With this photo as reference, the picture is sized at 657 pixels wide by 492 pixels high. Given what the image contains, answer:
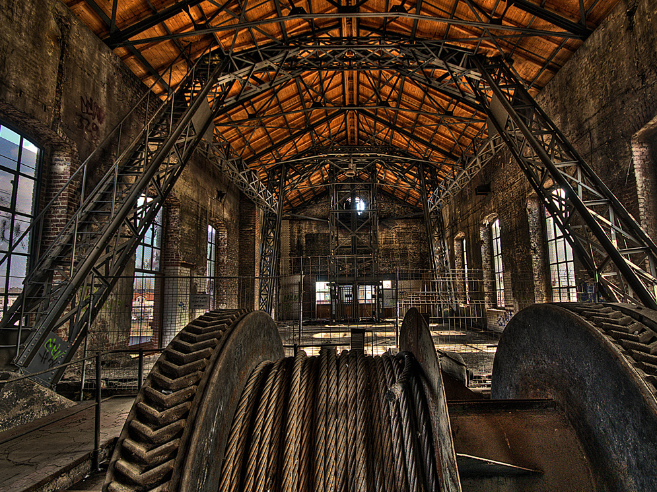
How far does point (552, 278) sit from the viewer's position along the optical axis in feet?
31.6

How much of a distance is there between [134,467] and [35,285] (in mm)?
6534

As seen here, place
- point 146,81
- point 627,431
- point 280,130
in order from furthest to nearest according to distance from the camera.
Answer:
1. point 280,130
2. point 146,81
3. point 627,431

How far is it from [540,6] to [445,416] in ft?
28.8

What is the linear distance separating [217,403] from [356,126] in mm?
18756

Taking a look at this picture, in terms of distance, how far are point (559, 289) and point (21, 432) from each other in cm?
1085

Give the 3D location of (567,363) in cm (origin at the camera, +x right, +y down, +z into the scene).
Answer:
(123, 60, 176)

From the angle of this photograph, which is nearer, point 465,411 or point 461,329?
point 465,411

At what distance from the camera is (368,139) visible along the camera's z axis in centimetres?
2028

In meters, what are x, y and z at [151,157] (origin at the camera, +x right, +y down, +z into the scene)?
(-3.52, -1.78, 7.73)

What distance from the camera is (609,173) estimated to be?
21.7 ft

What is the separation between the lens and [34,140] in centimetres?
695

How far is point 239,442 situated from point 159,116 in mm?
8490

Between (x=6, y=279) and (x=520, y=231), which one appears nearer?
(x=6, y=279)

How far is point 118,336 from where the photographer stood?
348 inches

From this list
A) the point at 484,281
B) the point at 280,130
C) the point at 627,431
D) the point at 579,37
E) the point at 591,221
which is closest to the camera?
the point at 627,431

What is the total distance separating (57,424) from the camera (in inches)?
185

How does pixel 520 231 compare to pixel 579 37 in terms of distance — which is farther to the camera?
pixel 520 231

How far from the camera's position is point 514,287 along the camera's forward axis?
1091 centimetres

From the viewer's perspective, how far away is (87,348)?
7.03 m

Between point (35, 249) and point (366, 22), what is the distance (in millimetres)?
9718

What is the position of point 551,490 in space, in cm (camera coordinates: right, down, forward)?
(101, 111, 155)

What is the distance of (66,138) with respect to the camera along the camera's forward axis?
7214 millimetres
